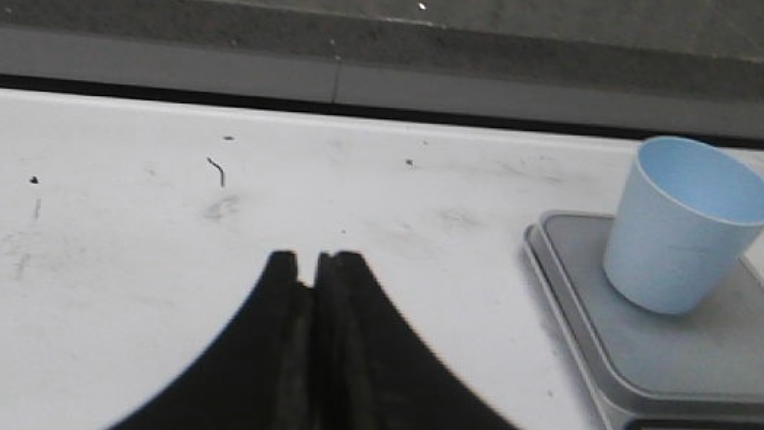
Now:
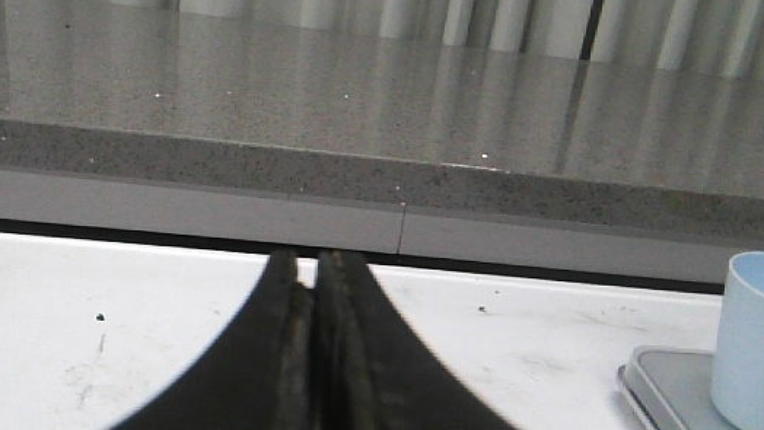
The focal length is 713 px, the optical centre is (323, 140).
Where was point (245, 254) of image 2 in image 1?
[178, 104]
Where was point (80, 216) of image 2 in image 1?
[3, 65]
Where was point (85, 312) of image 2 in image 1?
[17, 175]
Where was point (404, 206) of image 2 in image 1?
[339, 59]
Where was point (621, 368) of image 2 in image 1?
[529, 228]
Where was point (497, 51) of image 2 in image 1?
out of view
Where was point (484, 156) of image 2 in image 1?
[422, 7]
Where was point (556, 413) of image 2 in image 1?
[465, 268]
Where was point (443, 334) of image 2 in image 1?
[370, 190]
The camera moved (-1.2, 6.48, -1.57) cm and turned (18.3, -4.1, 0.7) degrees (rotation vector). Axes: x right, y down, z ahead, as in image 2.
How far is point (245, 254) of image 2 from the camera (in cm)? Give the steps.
Match in image 1: (178, 104)
Lens distortion: small
Corrected for the turn = (178, 104) rotated by (-18.3, 4.1, -0.7) degrees = (228, 337)
Shift in y = 337 − 254 = 83 px
Pixels from centre = 337 − 140 = 197 px
Depth = (focal length × move down − pixels from centre × move ahead) / shift = (713 × 6.48 − 197 × (-1.57)) / 83 = (4620.24 − (-309.29)) / 83 = 4929.53 / 83 = 59.4 cm
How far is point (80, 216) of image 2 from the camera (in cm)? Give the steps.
Match in image 1: (3, 65)
Lens distortion: small
Corrected for the turn = (3, 65) rotated by (-18.3, 4.1, -0.7) degrees = (58, 298)
Shift in y = 298 − 216 = 82 px
Pixels from centre = 298 − 140 = 158 px
Depth = (focal length × move down − pixels from centre × move ahead) / shift = (713 × 6.48 − 158 × (-1.57)) / 82 = (4620.24 − (-248.06)) / 82 = 4868.3 / 82 = 59.4 cm
